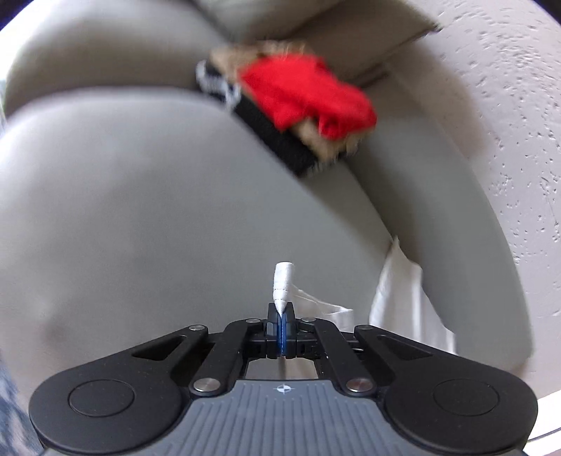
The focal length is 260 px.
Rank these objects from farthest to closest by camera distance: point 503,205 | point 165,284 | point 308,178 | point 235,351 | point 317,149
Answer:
point 503,205 > point 308,178 > point 317,149 > point 165,284 > point 235,351

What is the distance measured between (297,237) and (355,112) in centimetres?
19.9

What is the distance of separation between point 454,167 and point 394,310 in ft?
1.17

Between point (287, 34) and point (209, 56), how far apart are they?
0.19m

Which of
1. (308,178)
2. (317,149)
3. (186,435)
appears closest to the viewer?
(186,435)

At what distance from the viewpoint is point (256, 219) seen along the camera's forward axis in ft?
0.82

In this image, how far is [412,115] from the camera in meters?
0.48

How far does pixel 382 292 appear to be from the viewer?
13.40 inches

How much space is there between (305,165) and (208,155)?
0.427 ft

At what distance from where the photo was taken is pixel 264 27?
38.0 centimetres

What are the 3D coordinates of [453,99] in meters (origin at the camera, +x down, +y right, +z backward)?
(-0.367, 0.434, -0.482)

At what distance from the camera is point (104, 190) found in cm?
14.9

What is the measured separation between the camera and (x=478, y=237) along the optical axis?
1.502 ft

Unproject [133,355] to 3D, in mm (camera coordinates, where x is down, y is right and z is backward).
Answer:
(35, -47, -64)

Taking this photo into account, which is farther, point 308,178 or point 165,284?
point 308,178

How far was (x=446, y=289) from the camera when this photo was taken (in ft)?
1.61

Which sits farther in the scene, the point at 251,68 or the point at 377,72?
the point at 377,72

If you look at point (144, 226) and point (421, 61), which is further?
point (421, 61)

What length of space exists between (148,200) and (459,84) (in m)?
0.73

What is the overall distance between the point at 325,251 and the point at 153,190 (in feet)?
0.66

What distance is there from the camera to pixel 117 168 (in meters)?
0.17

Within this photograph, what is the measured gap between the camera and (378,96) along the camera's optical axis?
0.49 m

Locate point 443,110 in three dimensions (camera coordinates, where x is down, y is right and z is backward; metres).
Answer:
(-0.336, 0.407, -0.507)
